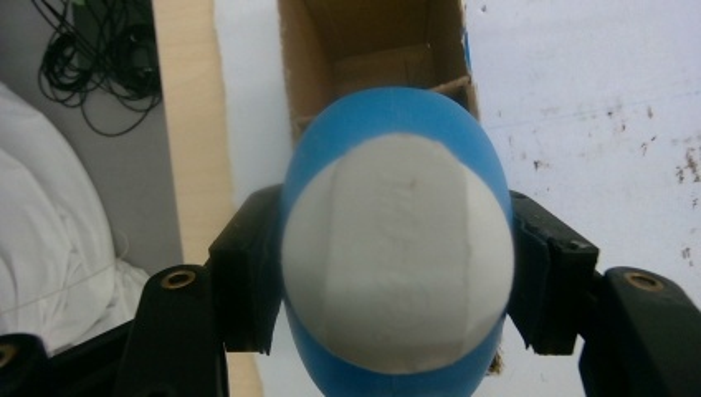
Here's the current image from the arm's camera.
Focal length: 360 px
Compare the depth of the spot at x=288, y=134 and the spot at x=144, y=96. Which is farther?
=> Looks like the spot at x=144, y=96.
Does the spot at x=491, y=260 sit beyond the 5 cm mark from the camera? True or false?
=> True
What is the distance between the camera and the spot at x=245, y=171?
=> It's about 38.9 cm away.
